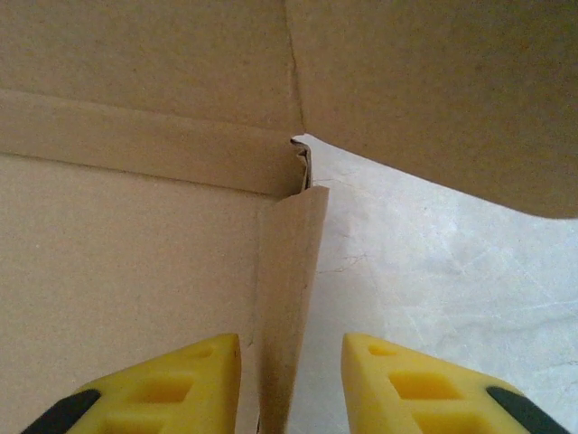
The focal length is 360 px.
Measure the gap from the fingertips to the paper box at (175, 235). Measure in inches. Leave out the unit.
Answer: 2.6
